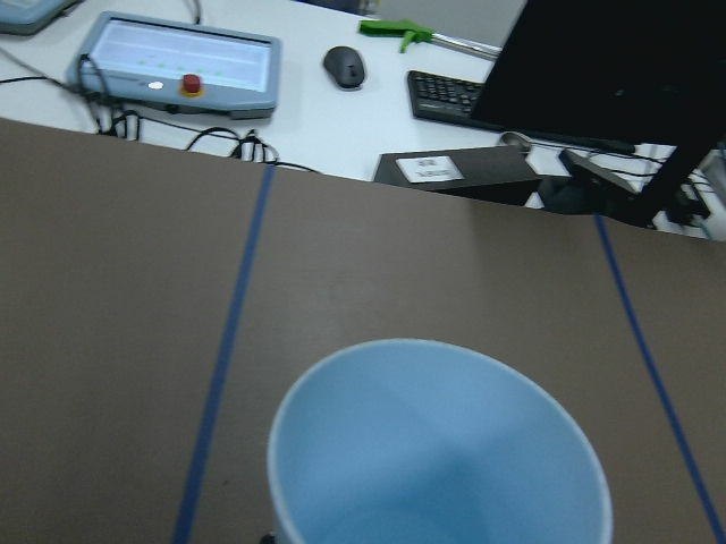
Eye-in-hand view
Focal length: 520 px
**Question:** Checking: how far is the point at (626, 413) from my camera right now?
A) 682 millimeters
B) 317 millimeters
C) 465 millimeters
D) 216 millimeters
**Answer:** C

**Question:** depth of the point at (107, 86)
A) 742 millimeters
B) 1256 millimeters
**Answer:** A

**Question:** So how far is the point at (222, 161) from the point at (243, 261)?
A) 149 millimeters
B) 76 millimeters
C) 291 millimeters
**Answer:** A

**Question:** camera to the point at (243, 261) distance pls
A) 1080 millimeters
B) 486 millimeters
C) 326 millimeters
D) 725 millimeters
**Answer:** B

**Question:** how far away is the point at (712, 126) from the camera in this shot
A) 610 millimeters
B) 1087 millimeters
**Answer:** A

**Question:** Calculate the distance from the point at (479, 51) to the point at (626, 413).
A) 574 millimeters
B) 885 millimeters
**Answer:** B

